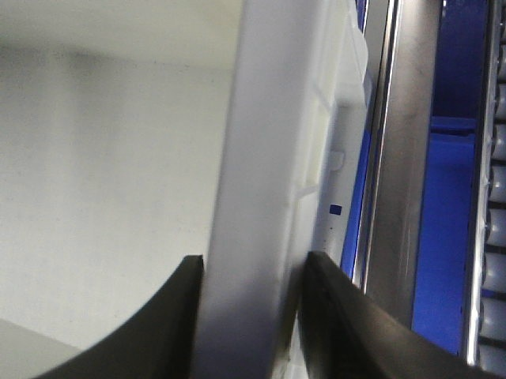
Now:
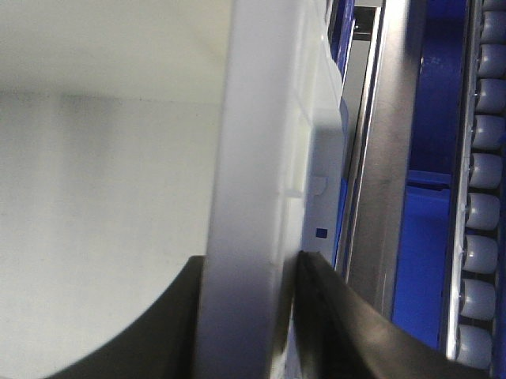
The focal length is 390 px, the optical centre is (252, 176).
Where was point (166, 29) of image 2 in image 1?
out of view
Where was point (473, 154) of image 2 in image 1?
[498, 85]
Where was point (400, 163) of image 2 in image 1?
[424, 98]
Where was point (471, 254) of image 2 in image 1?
[497, 185]
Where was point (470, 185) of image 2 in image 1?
[496, 116]
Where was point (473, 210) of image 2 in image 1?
[500, 141]
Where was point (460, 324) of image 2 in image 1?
[486, 252]
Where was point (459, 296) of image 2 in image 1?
[485, 226]
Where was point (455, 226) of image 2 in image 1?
[480, 159]
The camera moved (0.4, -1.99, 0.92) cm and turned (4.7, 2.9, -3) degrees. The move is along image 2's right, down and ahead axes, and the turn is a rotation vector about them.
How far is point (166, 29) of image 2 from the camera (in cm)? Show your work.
In image 1: out of view, so can't triangulate
Depth ≈ 17.3 cm
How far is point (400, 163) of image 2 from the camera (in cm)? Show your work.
In image 1: (424, 98)
Lens distortion: small
Corrected for the turn = (424, 98) rotated by (-4.7, -2.9, 3) degrees = (402, 140)
Disparity in y = 140 - 163 = -23 px
Pixels from centre = 140 - 176 = -36 px
Depth = (focal length * move down - pixels from centre * move ahead) / disparity = (390 * (-1.99) - (-36) * 0.92) / (-23) = (-776.1 - (-33.12)) / (-23) = -742.98 / (-23) = 32.3 cm
